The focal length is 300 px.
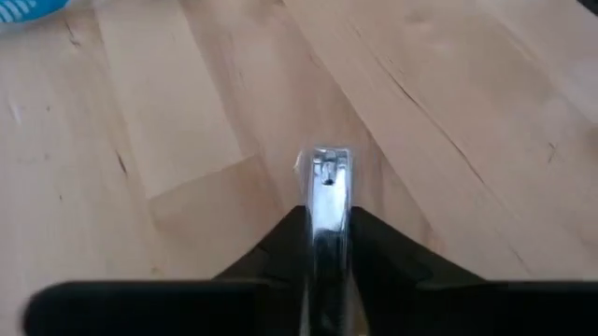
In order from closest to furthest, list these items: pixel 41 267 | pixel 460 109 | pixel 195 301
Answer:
1. pixel 195 301
2. pixel 41 267
3. pixel 460 109

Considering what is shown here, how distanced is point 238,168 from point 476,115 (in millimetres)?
91

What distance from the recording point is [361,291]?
0.09 metres

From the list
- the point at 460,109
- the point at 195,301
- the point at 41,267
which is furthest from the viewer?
the point at 460,109

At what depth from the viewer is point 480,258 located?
0.311 ft

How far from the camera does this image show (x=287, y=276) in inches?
2.46

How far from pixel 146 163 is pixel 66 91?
0.159 ft

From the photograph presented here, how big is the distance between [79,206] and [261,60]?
0.270 feet

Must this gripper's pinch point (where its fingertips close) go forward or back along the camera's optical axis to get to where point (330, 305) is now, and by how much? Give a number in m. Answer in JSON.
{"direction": "back", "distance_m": 0.023}

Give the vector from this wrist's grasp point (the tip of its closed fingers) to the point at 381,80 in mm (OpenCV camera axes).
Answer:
(22, -55, 10)

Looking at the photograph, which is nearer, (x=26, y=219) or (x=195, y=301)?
(x=195, y=301)

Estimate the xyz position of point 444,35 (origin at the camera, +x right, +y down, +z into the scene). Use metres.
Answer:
(0.062, -0.059, 0.130)

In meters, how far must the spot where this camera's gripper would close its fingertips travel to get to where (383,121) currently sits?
0.04

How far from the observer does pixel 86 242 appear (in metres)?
0.09

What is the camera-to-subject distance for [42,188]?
0.320 feet

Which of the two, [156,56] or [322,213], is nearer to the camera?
[322,213]

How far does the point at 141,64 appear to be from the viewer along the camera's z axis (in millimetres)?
120

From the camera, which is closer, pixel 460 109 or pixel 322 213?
pixel 322 213

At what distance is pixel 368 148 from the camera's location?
0.351ft

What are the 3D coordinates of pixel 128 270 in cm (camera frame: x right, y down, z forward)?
(-5.1, 2.9, 8.9)

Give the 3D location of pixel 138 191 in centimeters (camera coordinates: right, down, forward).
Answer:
(-5.2, 0.7, 9.7)

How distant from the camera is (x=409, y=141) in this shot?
11.0 cm

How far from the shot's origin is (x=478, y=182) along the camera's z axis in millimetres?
104

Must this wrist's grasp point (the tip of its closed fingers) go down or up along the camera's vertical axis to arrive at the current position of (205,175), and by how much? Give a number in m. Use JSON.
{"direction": "up", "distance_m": 0.018}

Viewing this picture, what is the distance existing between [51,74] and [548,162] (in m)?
0.19

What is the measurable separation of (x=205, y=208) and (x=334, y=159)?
4.4cm

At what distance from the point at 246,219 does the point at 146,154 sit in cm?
4.2
